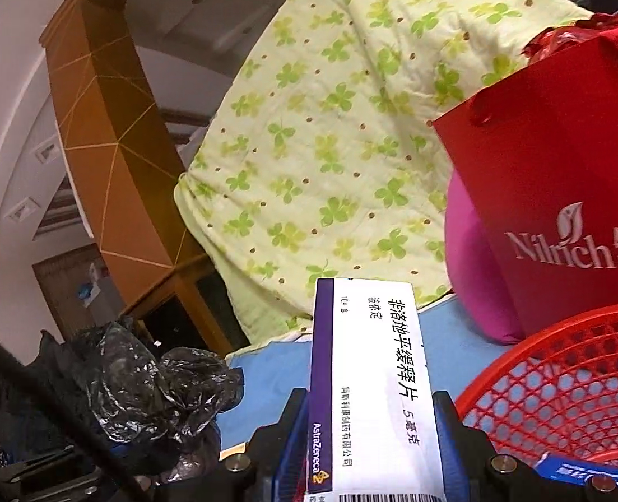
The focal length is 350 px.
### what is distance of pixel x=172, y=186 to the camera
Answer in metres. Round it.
1.38 metres or so.

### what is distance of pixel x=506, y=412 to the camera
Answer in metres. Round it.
0.19 metres or so.

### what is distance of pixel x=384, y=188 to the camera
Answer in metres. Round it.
1.06 metres or so.

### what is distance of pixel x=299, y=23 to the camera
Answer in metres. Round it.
1.11 metres or so.

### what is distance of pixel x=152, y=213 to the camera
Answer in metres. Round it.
1.22 metres or so.

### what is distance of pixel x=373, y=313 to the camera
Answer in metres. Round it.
0.13 metres or so.

